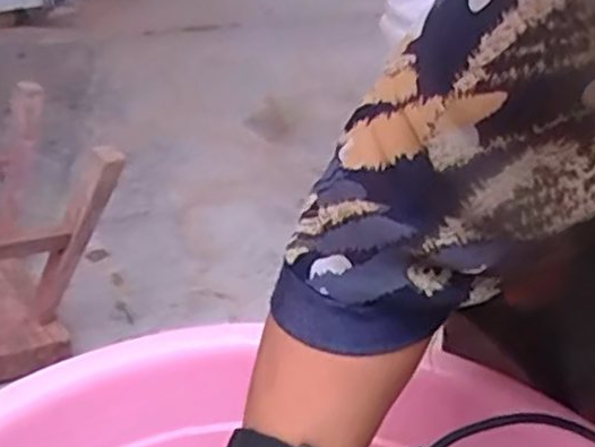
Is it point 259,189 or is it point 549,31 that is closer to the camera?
point 549,31

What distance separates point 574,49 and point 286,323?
0.530ft

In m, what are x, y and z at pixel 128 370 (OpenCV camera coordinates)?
(-0.120, 0.104, 0.518)

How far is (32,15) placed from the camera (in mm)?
1991

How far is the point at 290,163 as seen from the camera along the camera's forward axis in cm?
122.3

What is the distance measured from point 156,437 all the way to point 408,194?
31.0 centimetres

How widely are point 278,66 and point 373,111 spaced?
1516 millimetres

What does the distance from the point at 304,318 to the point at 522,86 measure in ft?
0.43

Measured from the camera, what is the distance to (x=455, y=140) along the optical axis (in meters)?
0.30

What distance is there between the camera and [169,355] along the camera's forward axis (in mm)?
532

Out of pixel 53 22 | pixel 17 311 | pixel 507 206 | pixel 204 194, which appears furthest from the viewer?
pixel 53 22

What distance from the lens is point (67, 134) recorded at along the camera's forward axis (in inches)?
52.32

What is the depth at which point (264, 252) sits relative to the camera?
101.3 cm

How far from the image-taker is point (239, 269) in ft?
3.23

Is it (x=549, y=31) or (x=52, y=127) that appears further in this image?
(x=52, y=127)

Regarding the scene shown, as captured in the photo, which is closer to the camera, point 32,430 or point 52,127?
point 32,430

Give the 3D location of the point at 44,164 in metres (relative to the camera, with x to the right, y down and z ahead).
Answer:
(-0.415, -0.097, 1.181)

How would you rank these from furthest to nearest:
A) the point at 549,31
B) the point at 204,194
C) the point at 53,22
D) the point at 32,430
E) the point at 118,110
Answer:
the point at 53,22
the point at 118,110
the point at 204,194
the point at 32,430
the point at 549,31

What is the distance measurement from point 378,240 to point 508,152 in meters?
0.07

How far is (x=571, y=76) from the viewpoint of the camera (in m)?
0.27

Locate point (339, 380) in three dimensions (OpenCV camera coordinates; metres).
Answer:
(0.018, 0.068, 0.323)

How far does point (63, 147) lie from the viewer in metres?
1.27

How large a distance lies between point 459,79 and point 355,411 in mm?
147
